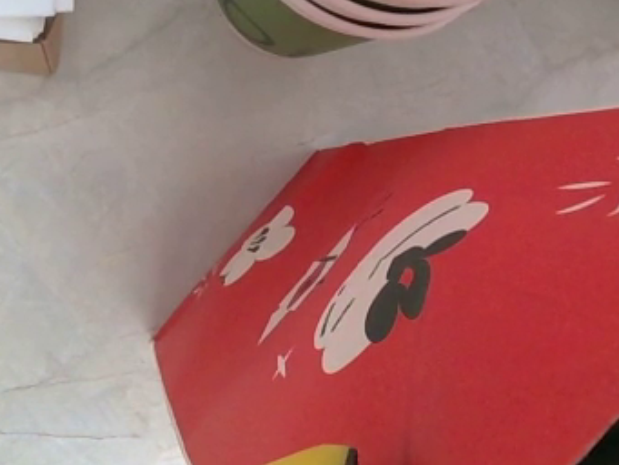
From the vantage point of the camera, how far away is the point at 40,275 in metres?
0.291

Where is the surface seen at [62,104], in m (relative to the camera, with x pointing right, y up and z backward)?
(-0.097, 0.051, -0.290)

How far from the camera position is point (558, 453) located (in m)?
0.062

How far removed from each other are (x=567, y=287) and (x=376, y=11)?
13.2 centimetres

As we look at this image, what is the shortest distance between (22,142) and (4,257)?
45mm

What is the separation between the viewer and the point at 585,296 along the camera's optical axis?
0.076 m

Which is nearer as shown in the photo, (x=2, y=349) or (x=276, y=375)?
(x=276, y=375)

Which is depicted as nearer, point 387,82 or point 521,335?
point 521,335

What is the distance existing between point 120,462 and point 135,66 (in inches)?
6.40

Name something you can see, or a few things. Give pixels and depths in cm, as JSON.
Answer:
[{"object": "red paper bag", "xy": [532, 302], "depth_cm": 8.4}]

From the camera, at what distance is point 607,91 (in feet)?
1.196

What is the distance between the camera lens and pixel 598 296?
7.4 cm

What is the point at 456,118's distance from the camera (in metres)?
0.340

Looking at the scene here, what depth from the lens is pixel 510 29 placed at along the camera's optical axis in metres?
0.346

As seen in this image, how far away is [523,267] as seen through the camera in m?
0.092

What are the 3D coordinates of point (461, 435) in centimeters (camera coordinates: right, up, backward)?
(1.7, -2.2, -7.7)

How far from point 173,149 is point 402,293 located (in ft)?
0.656

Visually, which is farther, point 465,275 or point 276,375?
point 276,375
